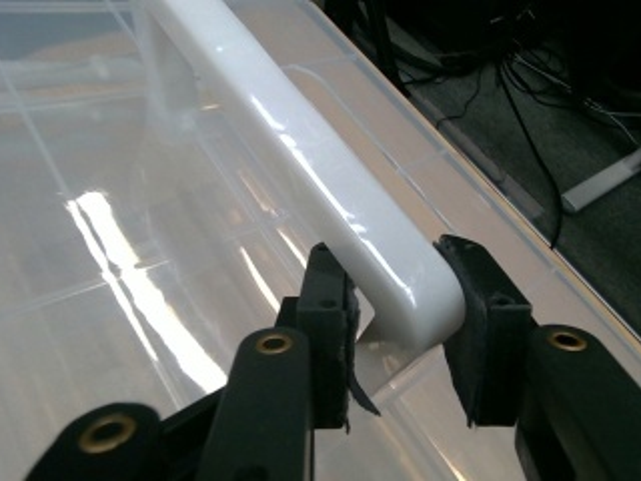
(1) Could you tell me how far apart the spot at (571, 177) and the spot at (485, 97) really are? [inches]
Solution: ~16 inches.
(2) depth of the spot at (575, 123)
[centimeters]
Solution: ~145 centimeters.
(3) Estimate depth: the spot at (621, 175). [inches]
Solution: ~52 inches.
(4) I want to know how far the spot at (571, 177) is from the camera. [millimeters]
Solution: ~1324 millimeters.
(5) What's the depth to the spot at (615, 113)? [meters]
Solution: ~1.47 meters.
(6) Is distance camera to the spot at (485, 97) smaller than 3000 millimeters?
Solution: Yes.
